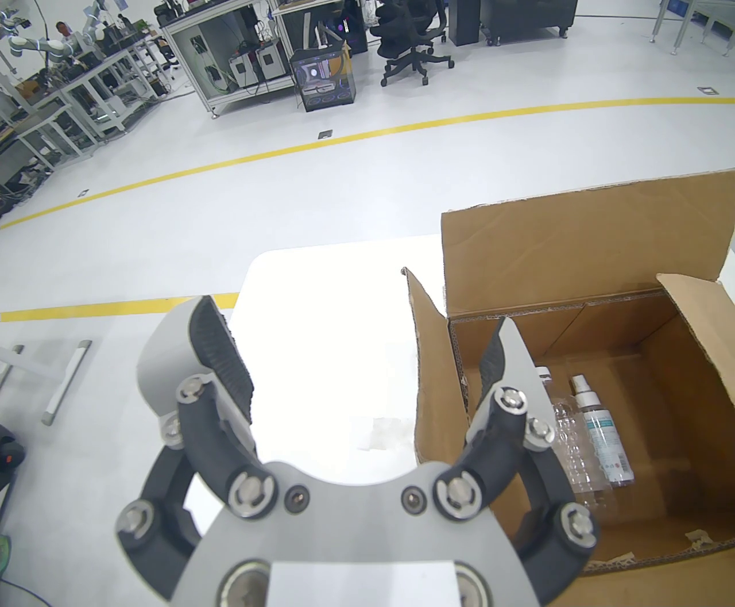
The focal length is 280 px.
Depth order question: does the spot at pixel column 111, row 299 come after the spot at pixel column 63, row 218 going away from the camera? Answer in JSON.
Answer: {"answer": false}
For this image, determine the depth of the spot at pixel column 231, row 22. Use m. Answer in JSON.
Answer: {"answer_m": 2.60}
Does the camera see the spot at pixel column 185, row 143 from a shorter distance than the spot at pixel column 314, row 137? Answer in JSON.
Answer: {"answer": false}
